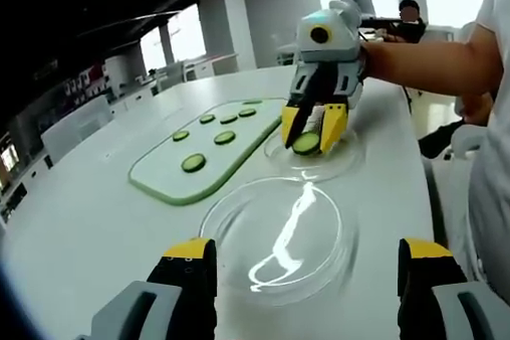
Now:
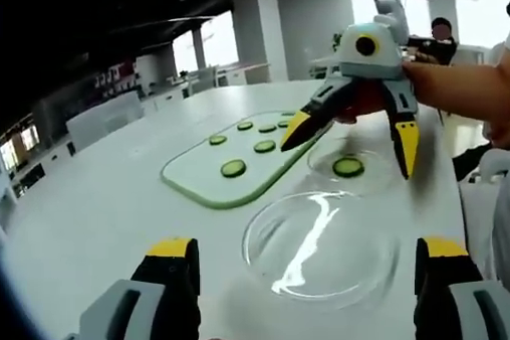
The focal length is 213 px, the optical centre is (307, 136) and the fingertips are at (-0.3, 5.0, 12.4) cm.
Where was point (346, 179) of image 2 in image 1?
[305, 164]
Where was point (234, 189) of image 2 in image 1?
[194, 184]
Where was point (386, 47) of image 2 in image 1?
[340, 33]
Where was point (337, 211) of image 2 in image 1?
[296, 196]
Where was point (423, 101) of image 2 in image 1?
[386, 79]
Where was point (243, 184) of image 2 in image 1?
[202, 178]
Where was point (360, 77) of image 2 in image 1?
[323, 62]
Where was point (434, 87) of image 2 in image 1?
[397, 65]
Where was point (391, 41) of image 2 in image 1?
[344, 27]
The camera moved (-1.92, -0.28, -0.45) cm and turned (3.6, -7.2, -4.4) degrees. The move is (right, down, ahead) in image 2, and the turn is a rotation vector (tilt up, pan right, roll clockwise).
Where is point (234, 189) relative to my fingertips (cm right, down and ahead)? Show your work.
Match in image 1: (194, 184)
Lens distortion: too large to triangulate
Estimated depth ≈ 21.4 cm
Right of the camera ≈ -7.8 cm
Down from the camera ≈ 5.7 cm
Offset = (right, down, depth) - fingertips = (-7.8, 5.7, 21.4) - (-0.3, 5.0, 12.4) = (-7.5, 0.7, 9.0) cm
Between the fingers? no
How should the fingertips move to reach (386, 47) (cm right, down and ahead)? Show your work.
Match in image 1: (340, 33)
Lens distortion: too large to triangulate
Estimated depth ≈ 19.9 cm
Right of the camera ≈ 8.3 cm
Down from the camera ≈ -9.3 cm
Offset = (right, down, depth) - fingertips = (8.3, -9.3, 19.9) - (-0.3, 5.0, 12.4) = (8.6, -14.3, 7.5) cm
Between the fingers? no
